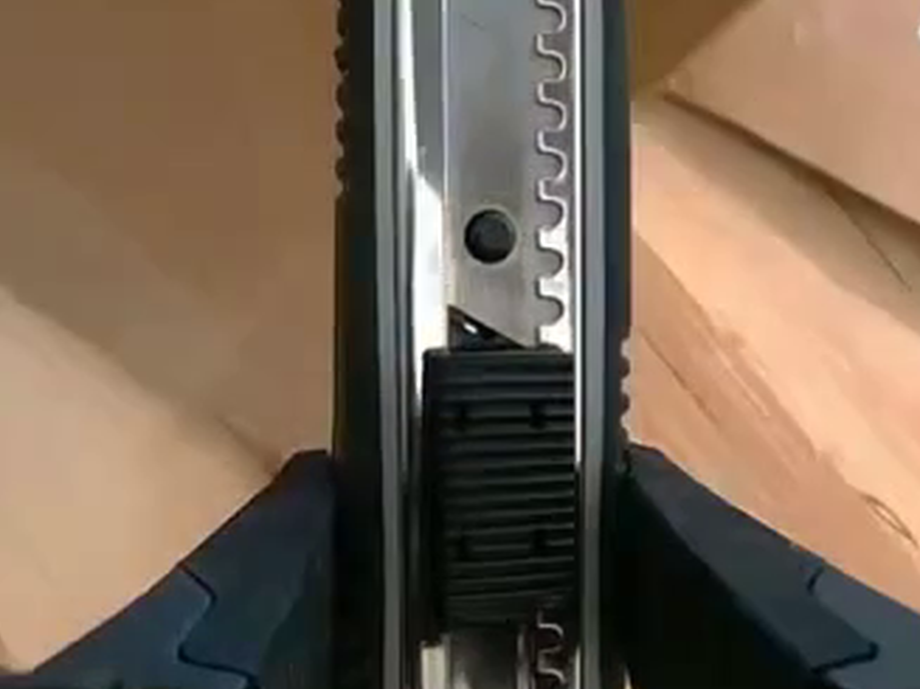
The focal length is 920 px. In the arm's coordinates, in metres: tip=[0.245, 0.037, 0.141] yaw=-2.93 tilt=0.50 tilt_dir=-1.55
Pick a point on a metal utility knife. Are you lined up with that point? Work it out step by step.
Metal utility knife: at (476, 167)
Spot straight below the gripper: (484, 494)
Gap right in the picture ~ -0.005 m
Gap up in the picture ~ 0.034 m
Picture right, in the arm's axes = (cos(yaw), sin(yaw)) = (cos(-2.93), sin(-2.93)) = (-0.978, -0.210)
Picture up, in the arm's axes = (-sin(yaw), cos(yaw)) = (0.210, -0.978)
Move = gap right * picture right + gap up * picture up = -0.005 * (-0.978, -0.210) + 0.034 * (0.210, -0.978) = (0.012, -0.032) m
New position = tip + move = (0.245, 0.037) + (0.012, -0.032) = (0.257, 0.005) m
Length of the move = sqrt(0.012**2 + (-0.032)**2) = 0.034 m
Lined up (within 0.02 m)? 0.034 >= 0.02, so no
